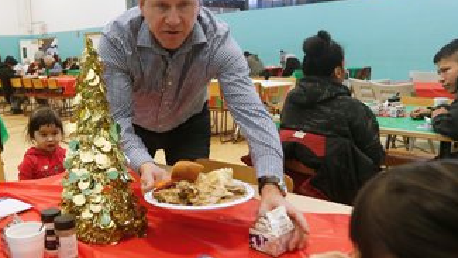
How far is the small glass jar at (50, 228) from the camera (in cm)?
106.3
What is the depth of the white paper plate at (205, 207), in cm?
121.5
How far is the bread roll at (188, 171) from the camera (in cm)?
139.9
